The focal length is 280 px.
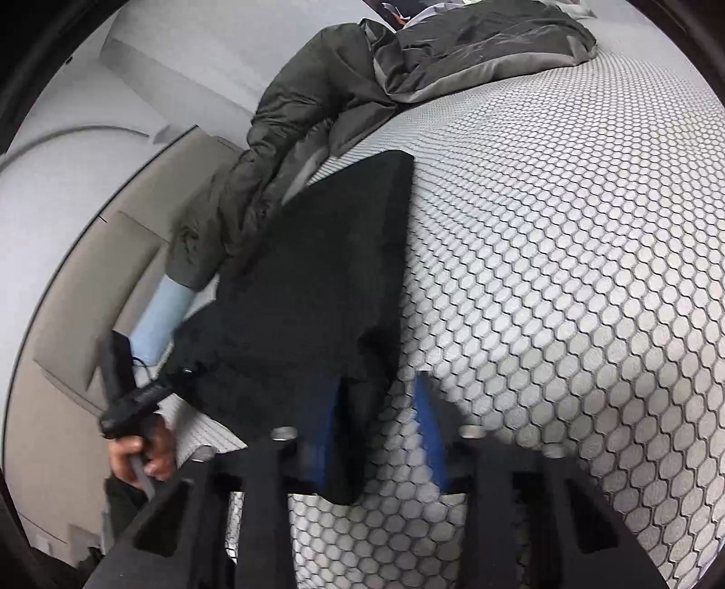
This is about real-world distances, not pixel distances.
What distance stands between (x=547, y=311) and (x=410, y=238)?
11.9cm

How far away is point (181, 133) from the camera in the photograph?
1.403m

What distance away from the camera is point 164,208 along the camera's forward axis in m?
1.212

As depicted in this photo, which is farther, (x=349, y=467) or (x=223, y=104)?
(x=223, y=104)

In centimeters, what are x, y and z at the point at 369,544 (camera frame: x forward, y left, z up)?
(9.3, 0.0, -10.8)

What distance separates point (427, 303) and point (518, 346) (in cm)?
6.1

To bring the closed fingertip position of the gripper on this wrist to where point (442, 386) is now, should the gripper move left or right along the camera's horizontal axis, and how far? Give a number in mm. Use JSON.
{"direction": "right", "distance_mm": 33}

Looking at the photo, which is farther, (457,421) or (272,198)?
(272,198)

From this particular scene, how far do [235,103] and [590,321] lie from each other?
2197 mm

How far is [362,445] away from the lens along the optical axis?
11.9 cm

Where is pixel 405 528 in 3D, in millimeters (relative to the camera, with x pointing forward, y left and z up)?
(90, -15, -94)

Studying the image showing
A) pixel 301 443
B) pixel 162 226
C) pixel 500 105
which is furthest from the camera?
pixel 162 226

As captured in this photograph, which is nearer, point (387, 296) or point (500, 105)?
point (387, 296)

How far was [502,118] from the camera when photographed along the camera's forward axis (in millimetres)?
220

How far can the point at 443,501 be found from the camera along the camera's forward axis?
9.0cm

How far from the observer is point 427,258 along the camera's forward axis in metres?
0.177

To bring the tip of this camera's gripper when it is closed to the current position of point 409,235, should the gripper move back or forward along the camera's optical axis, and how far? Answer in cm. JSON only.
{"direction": "forward", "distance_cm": 7.5}

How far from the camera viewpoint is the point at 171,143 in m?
1.345

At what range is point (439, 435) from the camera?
3.04 inches

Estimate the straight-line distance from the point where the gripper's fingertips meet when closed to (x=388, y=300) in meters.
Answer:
0.050

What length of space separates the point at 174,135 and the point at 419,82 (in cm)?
203.4

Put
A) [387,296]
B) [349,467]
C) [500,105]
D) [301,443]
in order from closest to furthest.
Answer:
[301,443]
[349,467]
[387,296]
[500,105]

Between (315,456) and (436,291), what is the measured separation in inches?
4.49

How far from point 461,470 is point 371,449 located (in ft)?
0.232

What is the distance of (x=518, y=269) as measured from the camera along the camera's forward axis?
12.8 centimetres

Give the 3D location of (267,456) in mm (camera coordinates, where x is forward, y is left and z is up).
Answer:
(66, 29, -42)

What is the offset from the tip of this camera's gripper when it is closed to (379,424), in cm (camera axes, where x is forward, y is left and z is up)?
(0.3, -0.4, -2.2)
